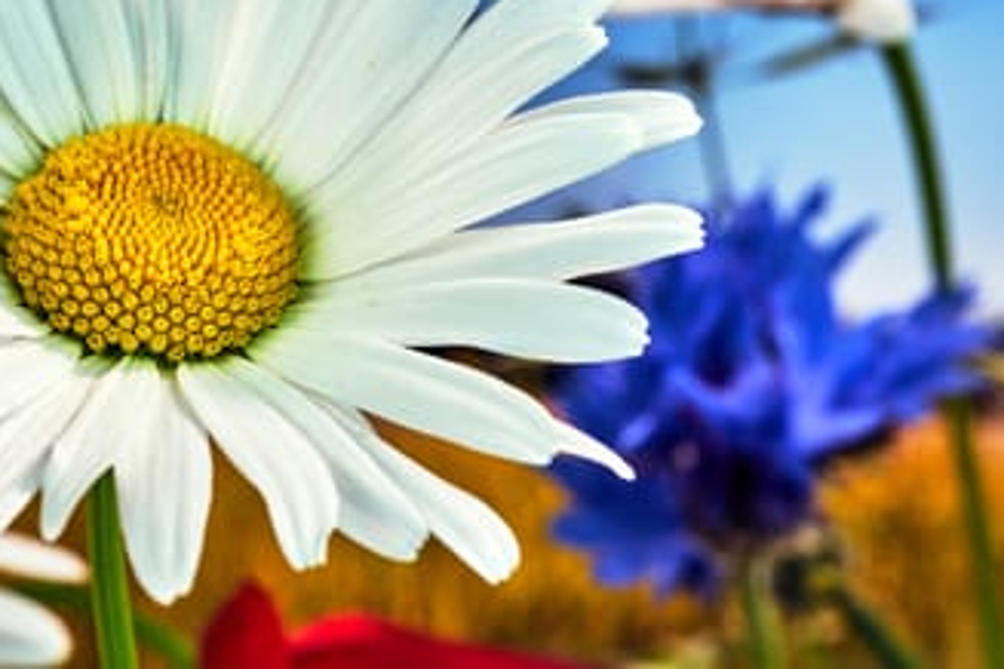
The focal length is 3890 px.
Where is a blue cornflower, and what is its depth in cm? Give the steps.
Location: (747, 394)
Opposite edges: (575, 544), (965, 290)
Span in pixels = √((965 - 575)² + (544 - 290)²) = 465 px
Actual span ≈ 3.8 cm
Distance = focal length · actual span / span in pixels = 3890 · 3.8 / 465 = 31.8 cm
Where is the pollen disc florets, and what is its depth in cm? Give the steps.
Location: (151, 243)
Opposite edges: (1, 219), (296, 265)
Span in pixels = √((296 - 1)² + (265 - 219)²) = 299 px
Actual span ≈ 1.4 cm
Distance = focal length · actual span / span in pixels = 3890 · 1.4 / 299 = 18.2 cm
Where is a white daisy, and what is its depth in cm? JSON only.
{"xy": [191, 167], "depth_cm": 19.1}
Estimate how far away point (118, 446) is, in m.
0.170
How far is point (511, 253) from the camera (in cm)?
17.8
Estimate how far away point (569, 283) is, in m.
0.177
